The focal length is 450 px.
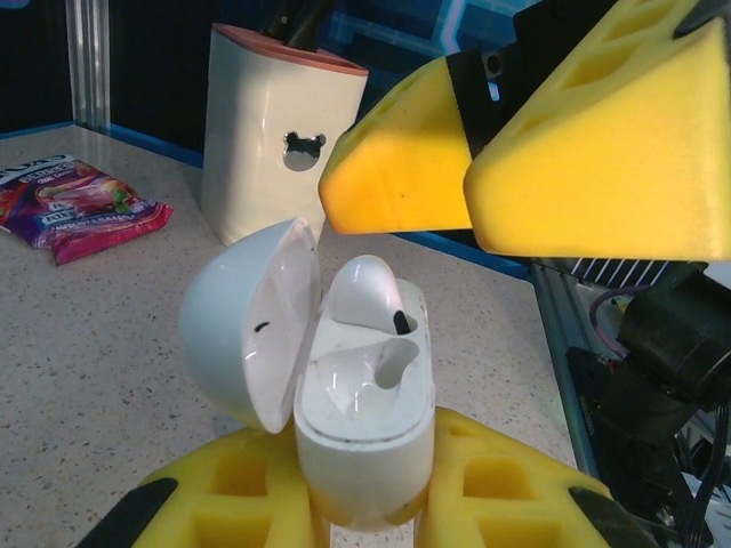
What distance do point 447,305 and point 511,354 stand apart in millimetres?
87

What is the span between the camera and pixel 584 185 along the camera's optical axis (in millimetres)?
66

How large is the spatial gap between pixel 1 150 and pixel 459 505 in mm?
675

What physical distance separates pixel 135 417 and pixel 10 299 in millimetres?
152

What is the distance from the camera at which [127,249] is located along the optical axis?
0.427 metres

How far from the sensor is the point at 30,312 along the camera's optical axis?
32.9 cm

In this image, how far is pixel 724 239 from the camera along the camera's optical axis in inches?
2.54

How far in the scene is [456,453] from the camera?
6.9 centimetres

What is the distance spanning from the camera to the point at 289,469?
0.065 meters

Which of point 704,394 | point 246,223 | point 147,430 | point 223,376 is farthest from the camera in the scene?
point 246,223

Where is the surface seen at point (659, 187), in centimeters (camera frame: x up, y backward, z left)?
(1.2, -6.4, -4.3)

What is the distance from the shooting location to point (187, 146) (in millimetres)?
716

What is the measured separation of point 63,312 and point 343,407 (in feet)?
1.170

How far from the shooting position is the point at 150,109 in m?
0.700

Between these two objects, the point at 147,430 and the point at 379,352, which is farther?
the point at 147,430

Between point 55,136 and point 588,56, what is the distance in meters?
0.720

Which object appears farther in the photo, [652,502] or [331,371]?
[652,502]

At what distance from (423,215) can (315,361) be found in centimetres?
8.0

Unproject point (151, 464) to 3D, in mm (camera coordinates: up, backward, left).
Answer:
(-111, -256, 125)

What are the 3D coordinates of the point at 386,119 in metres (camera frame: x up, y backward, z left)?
(0.044, -0.128, -0.006)

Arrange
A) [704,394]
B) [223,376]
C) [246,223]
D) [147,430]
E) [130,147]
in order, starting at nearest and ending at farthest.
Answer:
[223,376] < [147,430] < [704,394] < [246,223] < [130,147]

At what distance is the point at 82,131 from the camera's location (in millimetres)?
639
